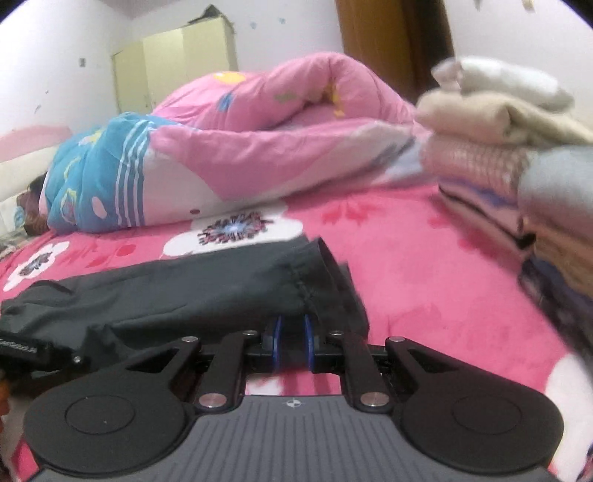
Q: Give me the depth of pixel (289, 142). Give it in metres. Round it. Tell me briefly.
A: 0.45 metres or so.
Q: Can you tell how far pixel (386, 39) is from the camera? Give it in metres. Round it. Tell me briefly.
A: It's about 1.67 metres away.
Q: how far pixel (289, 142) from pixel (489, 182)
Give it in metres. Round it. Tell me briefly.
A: Roughly 0.32 metres.
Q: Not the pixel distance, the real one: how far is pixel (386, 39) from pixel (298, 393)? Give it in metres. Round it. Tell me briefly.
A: Best guess: 2.50 metres.
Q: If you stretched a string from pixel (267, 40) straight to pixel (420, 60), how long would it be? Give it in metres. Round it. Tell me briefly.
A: That's roughly 1.33 metres.
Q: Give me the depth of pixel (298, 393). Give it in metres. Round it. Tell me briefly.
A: I'd estimate 0.15 metres.
